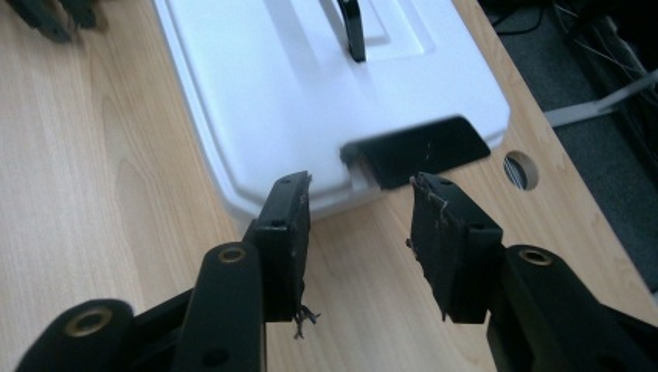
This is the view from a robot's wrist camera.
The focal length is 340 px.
Is pixel (607, 217) at a shallower depth than pixel (278, 344)? Reply YES or NO.
NO
Guess how far pixel (42, 189) is from the lens. Answer in centimetres. Round it.
25 cm
Distance of pixel (75, 182) relative to pixel (621, 55), in centimetres? Round it.
214 cm
What distance is there between pixel (278, 344) and pixel (228, 151), in centimetres? Round it.
17 cm
Quick one: depth of pixel (75, 182), in centimetres? Round it.
25 cm
how far away is pixel (621, 55) from the camera in this shot
Answer in centimetres. Round it.
158 cm
Depth estimate for pixel (228, 151), please. Answer in centimetres. Round it.
15 cm
